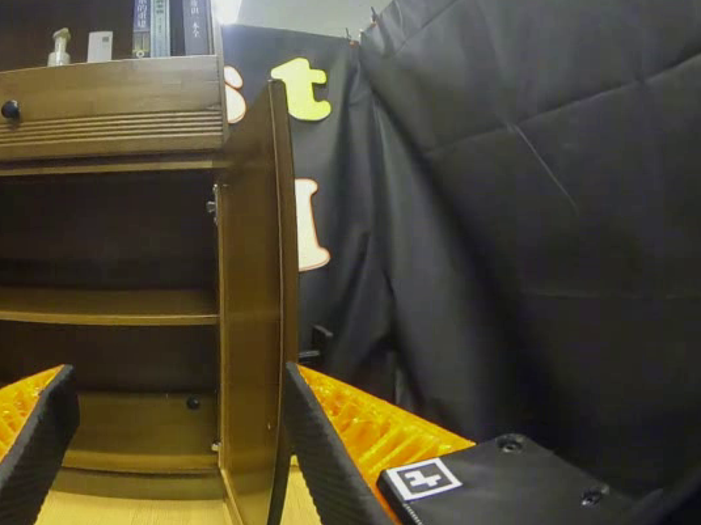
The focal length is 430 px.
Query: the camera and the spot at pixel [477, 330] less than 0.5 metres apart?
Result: no
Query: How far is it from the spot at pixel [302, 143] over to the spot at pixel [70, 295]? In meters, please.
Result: 0.96 metres
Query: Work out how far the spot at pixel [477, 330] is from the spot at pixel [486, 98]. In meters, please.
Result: 0.57 metres
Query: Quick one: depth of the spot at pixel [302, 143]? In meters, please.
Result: 1.32 metres
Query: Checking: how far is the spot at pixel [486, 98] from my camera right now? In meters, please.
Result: 0.83 metres
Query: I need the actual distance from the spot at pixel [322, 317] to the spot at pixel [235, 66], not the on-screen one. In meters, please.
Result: 0.99 metres
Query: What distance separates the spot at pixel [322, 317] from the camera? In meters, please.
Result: 1.33 metres
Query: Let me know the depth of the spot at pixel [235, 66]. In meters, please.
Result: 1.24 metres
